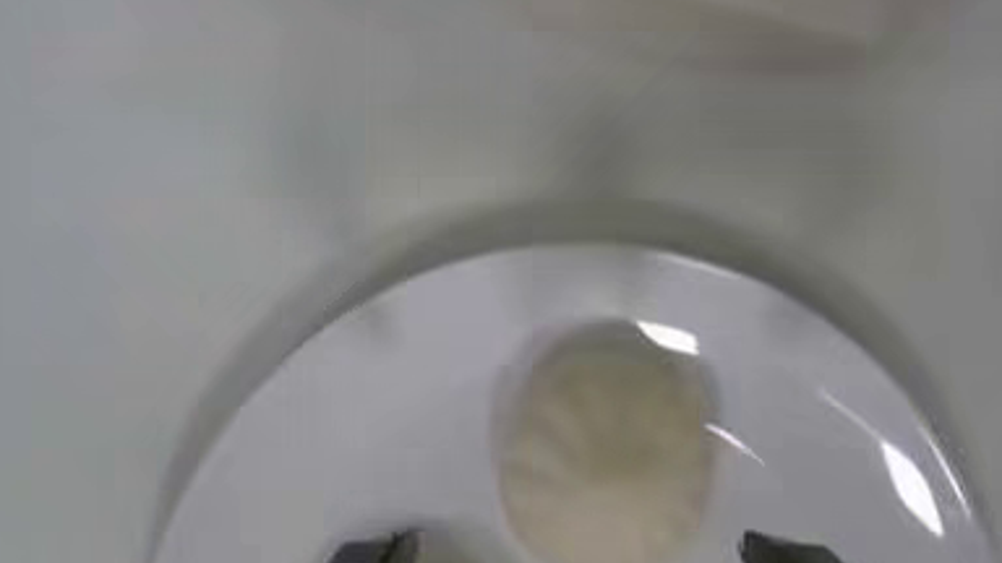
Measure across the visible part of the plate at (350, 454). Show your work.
Real span ≈ 30.4 cm
Edges: (165, 535), (986, 532)
Apparent span = √((986 − 165)² + (535 − 532)²) = 821 px
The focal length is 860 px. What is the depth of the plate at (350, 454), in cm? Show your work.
Depth = focal length × real span / apparent span = 860 × 30.4 / 821 = 31.8 cm
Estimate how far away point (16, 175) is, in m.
0.315
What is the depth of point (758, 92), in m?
0.340
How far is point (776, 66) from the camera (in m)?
0.341
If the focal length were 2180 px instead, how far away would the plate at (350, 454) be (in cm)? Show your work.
Depth = focal length × real span / apparent span = 2180 × 30.4 / 821 = 80.7 cm
